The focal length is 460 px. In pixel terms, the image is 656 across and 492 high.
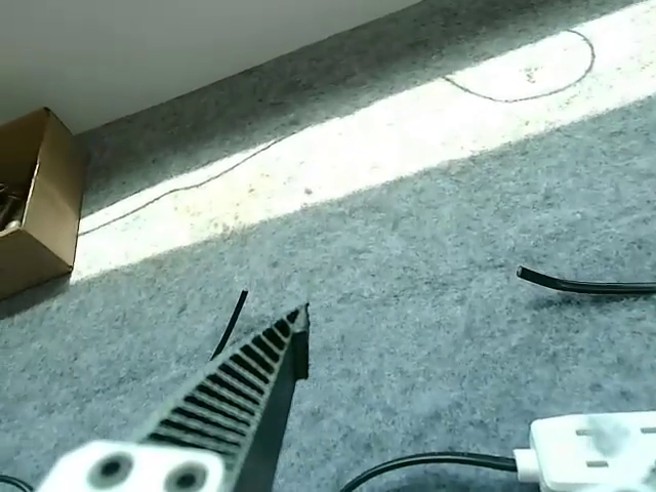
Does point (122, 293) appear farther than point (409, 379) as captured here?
Yes

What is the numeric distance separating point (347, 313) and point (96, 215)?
0.786 feet

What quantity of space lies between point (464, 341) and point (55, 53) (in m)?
0.436

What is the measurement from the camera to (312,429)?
22.3 centimetres

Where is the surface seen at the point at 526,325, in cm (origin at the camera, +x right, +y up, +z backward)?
(9.6, -3.8, -22.5)

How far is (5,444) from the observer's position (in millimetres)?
268

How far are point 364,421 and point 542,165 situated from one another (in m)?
0.182

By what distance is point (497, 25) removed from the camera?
37.5cm

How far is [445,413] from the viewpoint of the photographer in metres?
0.211

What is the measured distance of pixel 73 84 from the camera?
45.0 centimetres

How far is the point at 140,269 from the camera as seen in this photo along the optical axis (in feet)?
1.065

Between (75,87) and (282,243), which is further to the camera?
(75,87)

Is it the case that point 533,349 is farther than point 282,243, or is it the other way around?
point 282,243

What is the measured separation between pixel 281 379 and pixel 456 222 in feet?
0.626

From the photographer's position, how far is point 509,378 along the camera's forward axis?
213mm

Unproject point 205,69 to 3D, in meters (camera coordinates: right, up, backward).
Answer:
(-0.122, 0.177, -0.461)

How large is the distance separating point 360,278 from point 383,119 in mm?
139

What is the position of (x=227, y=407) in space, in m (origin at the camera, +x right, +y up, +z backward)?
(-0.020, -0.032, -0.092)

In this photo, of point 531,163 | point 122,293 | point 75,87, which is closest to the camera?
point 531,163

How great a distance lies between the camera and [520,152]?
11.37 inches

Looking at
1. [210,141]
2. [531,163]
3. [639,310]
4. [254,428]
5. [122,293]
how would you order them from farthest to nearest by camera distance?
[210,141], [122,293], [531,163], [639,310], [254,428]

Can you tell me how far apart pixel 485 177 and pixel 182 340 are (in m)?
0.208

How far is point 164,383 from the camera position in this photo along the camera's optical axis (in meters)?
0.263
